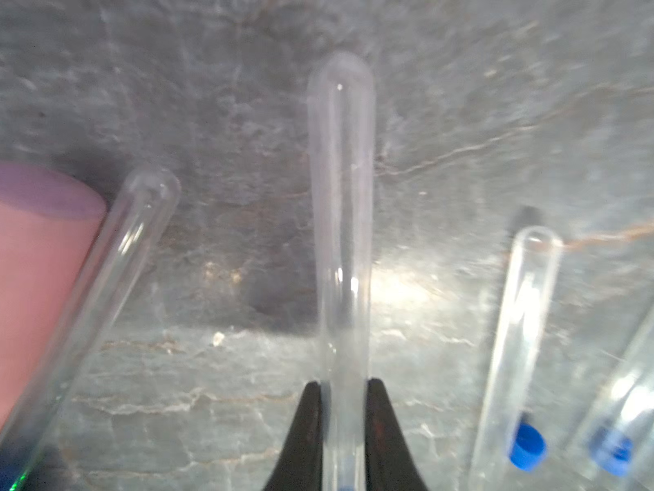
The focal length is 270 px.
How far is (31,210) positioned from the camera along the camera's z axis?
0.214 ft

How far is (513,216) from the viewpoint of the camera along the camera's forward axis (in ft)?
0.330

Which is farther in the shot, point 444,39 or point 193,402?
point 193,402

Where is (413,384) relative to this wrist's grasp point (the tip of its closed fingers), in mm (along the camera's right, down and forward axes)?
(37, 11, 32)

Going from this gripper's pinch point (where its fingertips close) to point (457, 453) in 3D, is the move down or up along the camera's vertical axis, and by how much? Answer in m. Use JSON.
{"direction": "down", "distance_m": 0.058}

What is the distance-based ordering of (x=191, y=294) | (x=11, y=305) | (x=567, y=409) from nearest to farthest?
(x=11, y=305) → (x=191, y=294) → (x=567, y=409)

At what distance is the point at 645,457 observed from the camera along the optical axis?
6.76 inches

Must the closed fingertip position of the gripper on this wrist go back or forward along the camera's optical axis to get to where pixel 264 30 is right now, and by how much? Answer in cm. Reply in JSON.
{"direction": "back", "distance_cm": 2.2}

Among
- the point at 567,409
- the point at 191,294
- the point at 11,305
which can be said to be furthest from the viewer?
the point at 567,409

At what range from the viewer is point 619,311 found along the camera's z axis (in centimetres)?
12.4

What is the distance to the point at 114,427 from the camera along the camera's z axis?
119 mm

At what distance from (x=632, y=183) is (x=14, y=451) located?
264mm

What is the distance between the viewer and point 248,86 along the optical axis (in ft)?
0.256

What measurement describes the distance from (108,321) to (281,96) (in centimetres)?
9.4

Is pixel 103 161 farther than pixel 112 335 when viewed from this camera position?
No

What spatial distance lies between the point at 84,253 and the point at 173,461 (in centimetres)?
10.4

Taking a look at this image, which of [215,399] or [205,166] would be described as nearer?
[205,166]

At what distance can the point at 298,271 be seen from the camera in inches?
3.96

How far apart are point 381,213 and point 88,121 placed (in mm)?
89

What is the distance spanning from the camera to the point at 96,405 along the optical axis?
0.114m

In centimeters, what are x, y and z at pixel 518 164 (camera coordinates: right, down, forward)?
(6.7, -2.7, 9.3)

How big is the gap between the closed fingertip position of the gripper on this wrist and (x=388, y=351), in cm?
3.3

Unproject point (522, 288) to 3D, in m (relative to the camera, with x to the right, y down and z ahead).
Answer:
(0.083, 0.017, 0.113)

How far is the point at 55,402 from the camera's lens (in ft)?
0.364

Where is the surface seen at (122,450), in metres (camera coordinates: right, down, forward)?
(-0.089, 0.084, 0.125)

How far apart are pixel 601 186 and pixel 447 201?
0.201 ft

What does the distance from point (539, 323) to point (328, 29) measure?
0.139 meters
